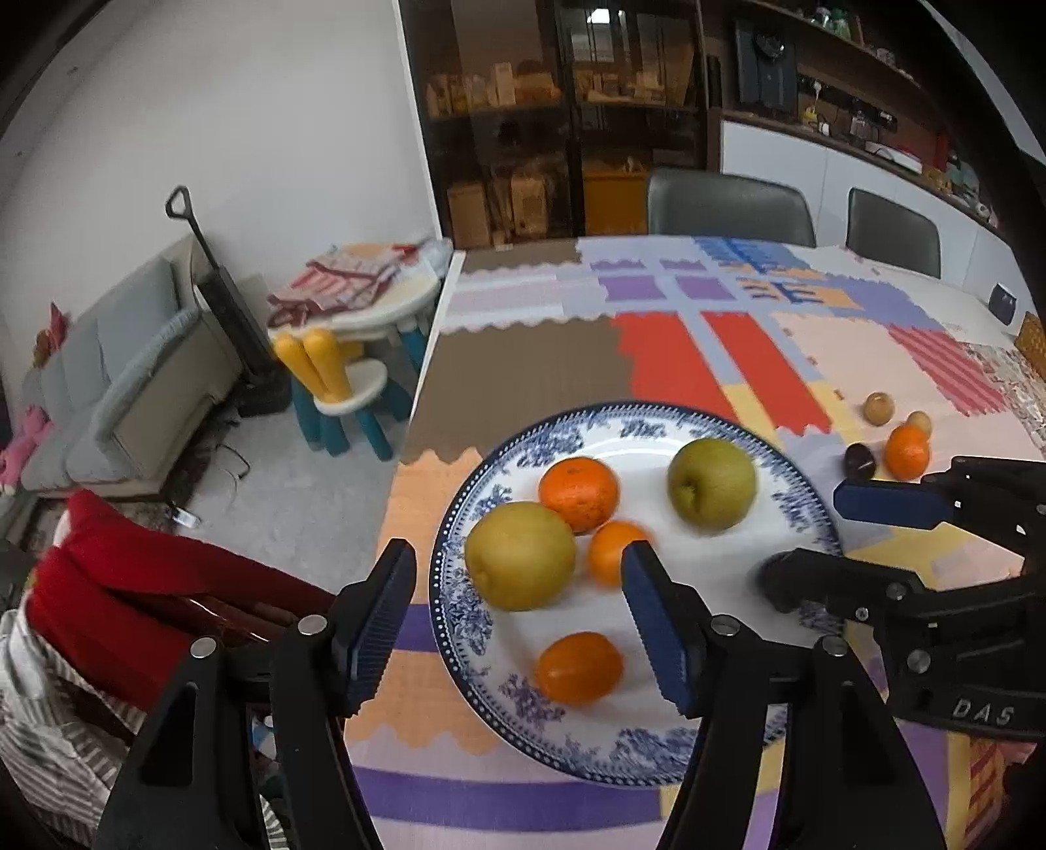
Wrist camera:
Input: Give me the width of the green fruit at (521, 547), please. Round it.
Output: Probably around 5 centimetres.
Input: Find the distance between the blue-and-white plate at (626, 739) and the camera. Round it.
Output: 12 centimetres or so.
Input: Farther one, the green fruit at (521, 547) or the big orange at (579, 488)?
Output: The big orange is deeper.
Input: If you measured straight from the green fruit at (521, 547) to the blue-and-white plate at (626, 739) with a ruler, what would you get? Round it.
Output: Looks like 9 centimetres.
